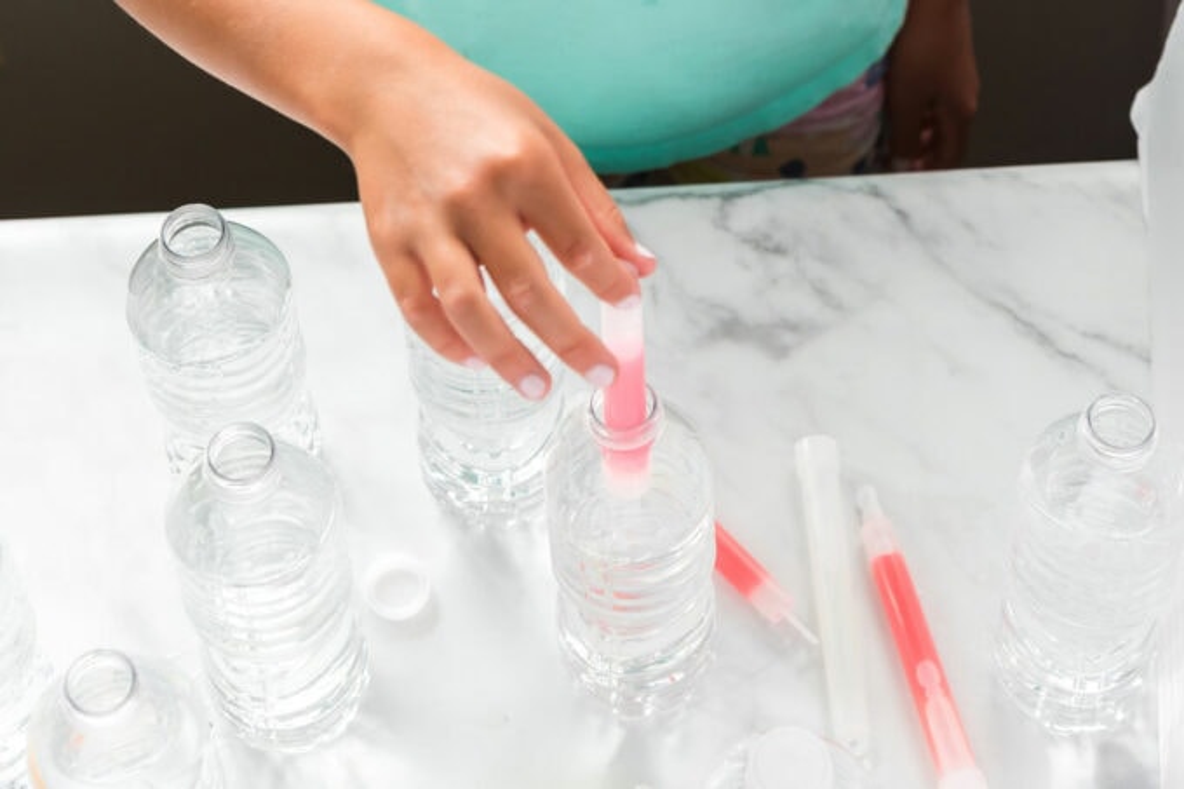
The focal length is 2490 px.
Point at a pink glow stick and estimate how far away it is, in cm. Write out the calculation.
Pixel: (625, 394)
Edges: (624, 302), (629, 495)
Apparent span = sqrt((629 - 624)^2 + (495 - 302)^2) = 193 px
Real span: about 7.2 cm
Distance = focal length * real span / apparent span = 2490 * 7.2 / 193 = 92.9 cm
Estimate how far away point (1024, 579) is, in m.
0.99
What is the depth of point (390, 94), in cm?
98.7
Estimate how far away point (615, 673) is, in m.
1.00
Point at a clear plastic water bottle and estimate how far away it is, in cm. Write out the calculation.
Pixel: (634, 554)
Edges: (599, 394), (645, 714)
Apparent span = sqrt((645 - 599)^2 + (714 - 394)^2) = 323 px
Real span: about 12.9 cm
Distance = focal length * real span / apparent span = 2490 * 12.9 / 323 = 99.4 cm
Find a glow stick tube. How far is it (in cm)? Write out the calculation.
Pixel: (833, 589)
Edges: (815, 436), (854, 753)
Apparent span = sqrt((854 - 815)^2 + (753 - 436)^2) = 319 px
Real span: about 13.0 cm
Distance = focal length * real span / apparent span = 2490 * 13.0 / 319 = 101.5 cm
